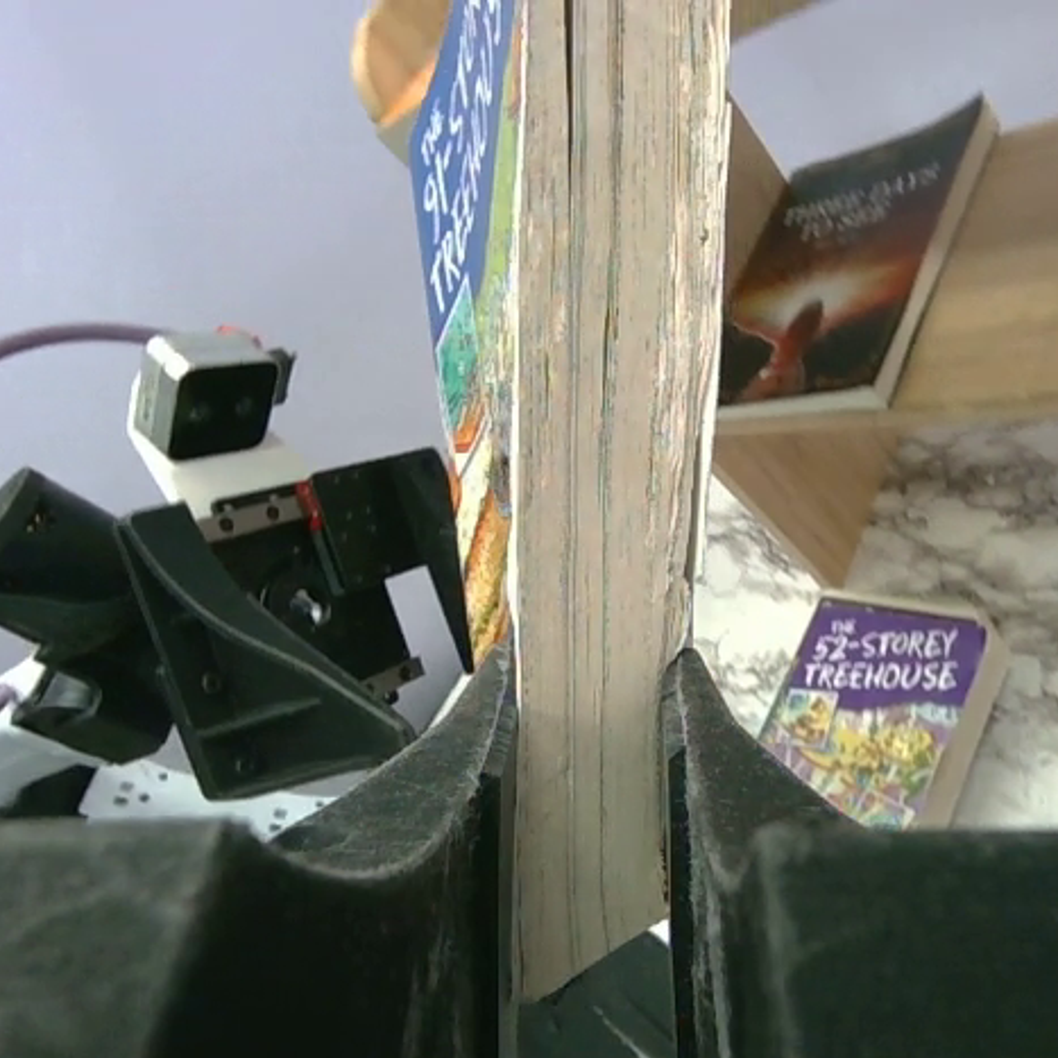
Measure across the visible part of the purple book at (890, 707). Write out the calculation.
Actual size ≈ 13.5 cm
Edge pixels: (788, 669), (979, 740)
Size in pixels = √((979 − 788)² + (740 − 669)²) = 204 px
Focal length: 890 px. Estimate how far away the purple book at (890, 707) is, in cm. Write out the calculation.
Distance = focal length × actual size ÷ size in pixels = 890 × 13.5 ÷ 204 = 58.9 cm
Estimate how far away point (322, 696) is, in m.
0.275
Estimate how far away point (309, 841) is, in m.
0.072
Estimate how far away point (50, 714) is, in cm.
40.6
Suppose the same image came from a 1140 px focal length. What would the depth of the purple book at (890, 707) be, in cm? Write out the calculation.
Distance = focal length × actual size ÷ size in pixels = 1140 × 13.5 ÷ 204 = 75.4 cm
